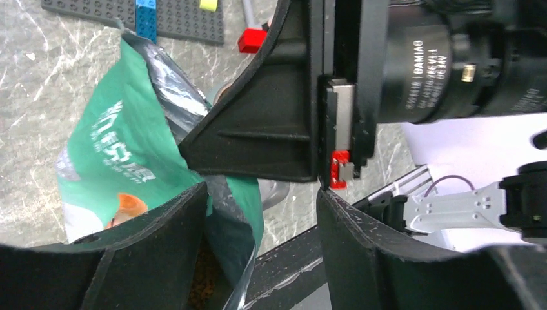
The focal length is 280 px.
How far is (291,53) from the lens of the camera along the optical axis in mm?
120

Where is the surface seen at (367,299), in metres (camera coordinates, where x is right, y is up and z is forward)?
(0.023, -0.035, 0.068)

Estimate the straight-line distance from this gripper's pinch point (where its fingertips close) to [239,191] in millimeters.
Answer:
13

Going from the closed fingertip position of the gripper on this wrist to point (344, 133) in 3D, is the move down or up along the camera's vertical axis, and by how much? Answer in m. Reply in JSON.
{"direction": "up", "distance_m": 0.027}

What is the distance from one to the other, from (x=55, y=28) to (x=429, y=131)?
34.56 inches

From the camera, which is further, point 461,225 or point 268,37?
point 461,225

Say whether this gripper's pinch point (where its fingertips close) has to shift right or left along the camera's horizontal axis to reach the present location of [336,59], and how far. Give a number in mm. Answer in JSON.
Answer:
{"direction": "right", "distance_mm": 33}

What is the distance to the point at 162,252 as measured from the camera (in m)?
0.089

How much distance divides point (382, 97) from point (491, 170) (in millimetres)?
757

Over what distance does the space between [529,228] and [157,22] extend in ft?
2.067

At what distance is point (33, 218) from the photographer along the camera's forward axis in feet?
1.251

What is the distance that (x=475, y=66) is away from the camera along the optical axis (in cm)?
11.7

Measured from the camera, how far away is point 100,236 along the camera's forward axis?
7.8cm

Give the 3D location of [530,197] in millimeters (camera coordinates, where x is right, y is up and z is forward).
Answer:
(309, -49, 331)

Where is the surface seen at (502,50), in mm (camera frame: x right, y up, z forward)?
(97, 45, 116)

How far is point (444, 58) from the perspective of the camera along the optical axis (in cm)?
11.5

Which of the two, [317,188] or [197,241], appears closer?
[197,241]

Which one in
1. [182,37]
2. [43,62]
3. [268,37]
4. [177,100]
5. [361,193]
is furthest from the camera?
[361,193]

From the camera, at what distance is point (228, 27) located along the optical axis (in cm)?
58.6

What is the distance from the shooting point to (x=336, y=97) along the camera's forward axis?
4.41 inches

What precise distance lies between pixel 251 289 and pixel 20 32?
1.818ft

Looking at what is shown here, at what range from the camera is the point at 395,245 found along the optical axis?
0.234ft

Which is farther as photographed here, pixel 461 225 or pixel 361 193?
pixel 361 193

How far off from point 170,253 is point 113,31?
513 millimetres

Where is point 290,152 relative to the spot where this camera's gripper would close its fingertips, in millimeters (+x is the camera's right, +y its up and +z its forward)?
(15, 20, -5)

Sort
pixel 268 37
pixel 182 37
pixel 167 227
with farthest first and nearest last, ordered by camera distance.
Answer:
pixel 182 37 > pixel 268 37 > pixel 167 227

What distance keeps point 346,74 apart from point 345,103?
13 millimetres
